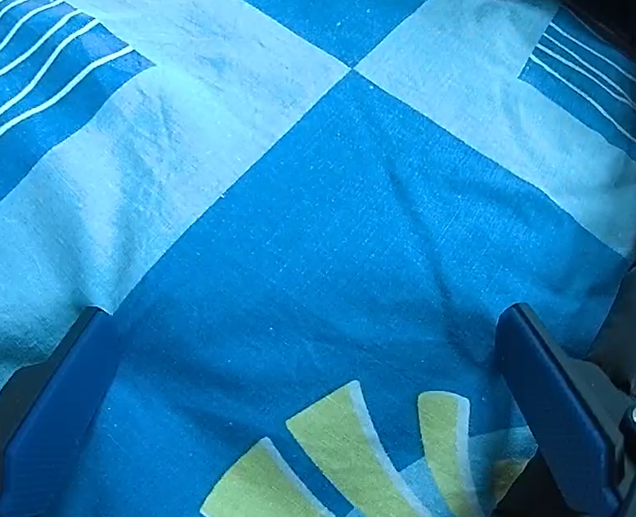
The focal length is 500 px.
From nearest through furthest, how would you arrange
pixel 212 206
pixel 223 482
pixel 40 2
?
pixel 223 482 < pixel 212 206 < pixel 40 2

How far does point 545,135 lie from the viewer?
0.142m

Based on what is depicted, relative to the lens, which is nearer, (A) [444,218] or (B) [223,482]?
(B) [223,482]

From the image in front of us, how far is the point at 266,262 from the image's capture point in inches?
4.49

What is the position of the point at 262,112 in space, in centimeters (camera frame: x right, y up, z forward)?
(-1.5, 3.9, 13.0)

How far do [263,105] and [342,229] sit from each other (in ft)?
0.137

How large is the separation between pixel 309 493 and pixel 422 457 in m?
0.025

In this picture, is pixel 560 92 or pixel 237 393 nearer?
pixel 237 393

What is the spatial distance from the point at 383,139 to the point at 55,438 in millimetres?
107

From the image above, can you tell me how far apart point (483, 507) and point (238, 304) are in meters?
0.072

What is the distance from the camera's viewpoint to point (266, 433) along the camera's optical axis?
9.9 cm

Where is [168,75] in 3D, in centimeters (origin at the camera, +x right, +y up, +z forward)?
(-4.3, 5.1, 13.1)

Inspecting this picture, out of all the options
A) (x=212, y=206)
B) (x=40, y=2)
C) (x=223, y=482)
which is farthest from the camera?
(x=40, y=2)

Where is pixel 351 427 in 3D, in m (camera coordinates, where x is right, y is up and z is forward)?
(0.007, -0.036, 0.102)

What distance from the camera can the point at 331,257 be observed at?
0.116 meters

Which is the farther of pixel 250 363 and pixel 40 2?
pixel 40 2

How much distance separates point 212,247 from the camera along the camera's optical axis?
0.113 m

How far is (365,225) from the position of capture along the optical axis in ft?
0.397

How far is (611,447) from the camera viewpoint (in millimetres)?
69

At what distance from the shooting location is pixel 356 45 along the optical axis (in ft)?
0.477

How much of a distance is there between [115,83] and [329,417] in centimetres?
10.5

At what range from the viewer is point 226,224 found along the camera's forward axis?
116 millimetres

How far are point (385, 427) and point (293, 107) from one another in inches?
3.38
